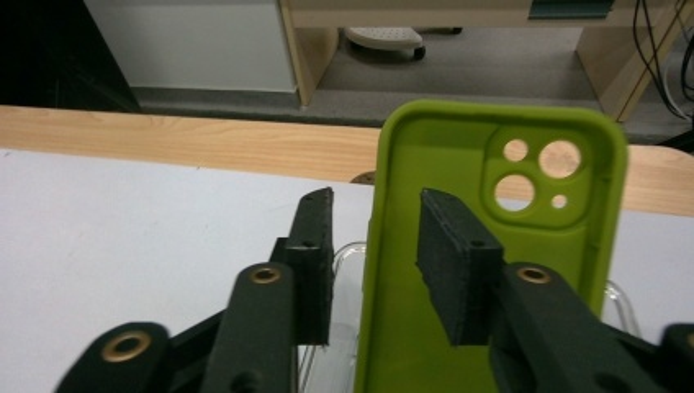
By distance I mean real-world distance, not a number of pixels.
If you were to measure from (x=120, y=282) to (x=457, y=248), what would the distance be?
0.227 m

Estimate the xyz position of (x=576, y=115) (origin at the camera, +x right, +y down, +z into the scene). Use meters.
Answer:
(0.074, -0.026, 0.114)

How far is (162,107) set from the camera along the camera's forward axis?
1.572 m

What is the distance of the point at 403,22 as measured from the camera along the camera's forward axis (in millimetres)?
1167

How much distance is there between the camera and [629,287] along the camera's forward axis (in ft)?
0.622

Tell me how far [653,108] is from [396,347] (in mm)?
1640

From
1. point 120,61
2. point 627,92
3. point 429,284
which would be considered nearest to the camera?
point 429,284

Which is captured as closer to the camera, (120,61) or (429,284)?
(429,284)

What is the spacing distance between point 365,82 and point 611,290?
1516 mm

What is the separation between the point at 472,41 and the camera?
1.779 metres

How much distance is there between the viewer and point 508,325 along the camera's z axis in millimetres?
66

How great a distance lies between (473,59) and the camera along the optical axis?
5.420 ft

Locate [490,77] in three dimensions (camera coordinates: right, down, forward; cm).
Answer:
(62.4, -51.2, 153.7)

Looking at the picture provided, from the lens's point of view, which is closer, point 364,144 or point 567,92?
point 364,144

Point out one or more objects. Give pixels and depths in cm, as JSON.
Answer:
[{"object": "green phone case", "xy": [547, 252], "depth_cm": 12.4}]

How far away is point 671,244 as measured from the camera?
0.671 feet

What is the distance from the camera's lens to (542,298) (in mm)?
62

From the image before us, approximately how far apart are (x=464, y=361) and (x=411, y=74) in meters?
1.627
